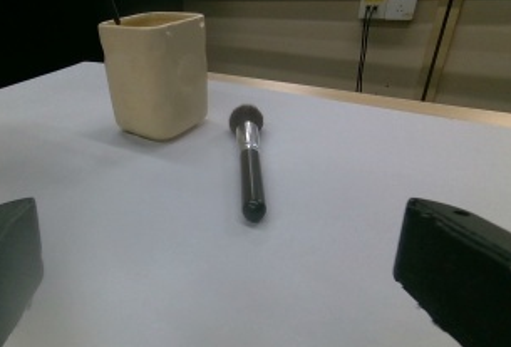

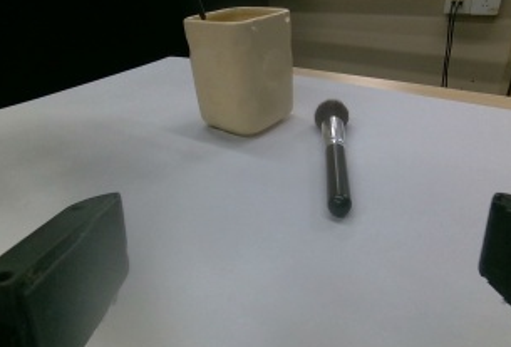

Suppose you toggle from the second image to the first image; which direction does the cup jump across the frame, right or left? left
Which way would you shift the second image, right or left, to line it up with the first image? left
